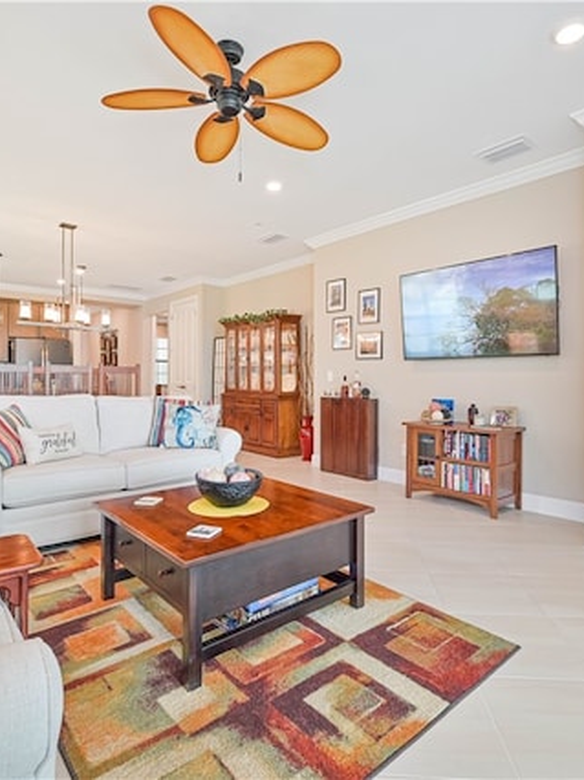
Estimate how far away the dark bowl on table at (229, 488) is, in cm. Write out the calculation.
Edges: (196, 487), (262, 478)
Physical span ~ 29.9 cm
Span in pixels = sqrt((262 - 196)**2 + (487 - 478)**2) = 67 px
Focal length ~ 470 px
Depth = focal length * physical span / span in pixels = 470 * 29.9 / 67 = 209.7 cm
